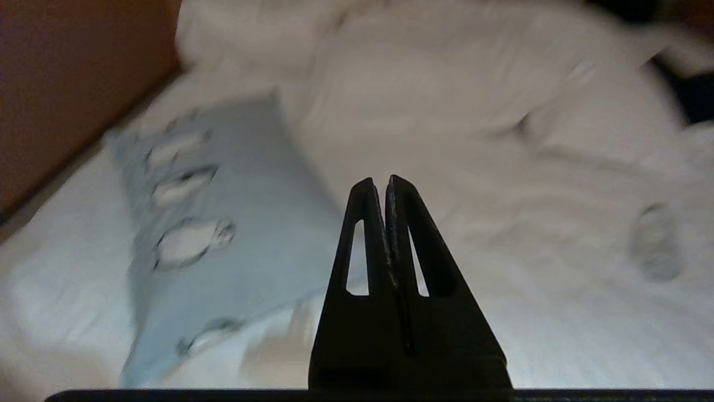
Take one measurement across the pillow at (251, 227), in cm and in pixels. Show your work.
Real size: about 30.4 cm
Endpoints: (134, 258), (335, 206)
Size in the image = sqrt((335 - 134)^2 + (258 - 206)^2) = 208 px
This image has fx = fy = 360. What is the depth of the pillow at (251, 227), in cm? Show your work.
Depth = focal length * real size / size in the image = 360 * 30.4 / 208 = 52.6 cm
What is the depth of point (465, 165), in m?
0.891
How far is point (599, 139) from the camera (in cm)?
89.7
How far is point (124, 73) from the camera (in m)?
1.884
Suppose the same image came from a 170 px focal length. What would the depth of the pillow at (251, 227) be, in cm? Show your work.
Depth = focal length * real size / size in the image = 170 * 30.4 / 208 = 24.8 cm
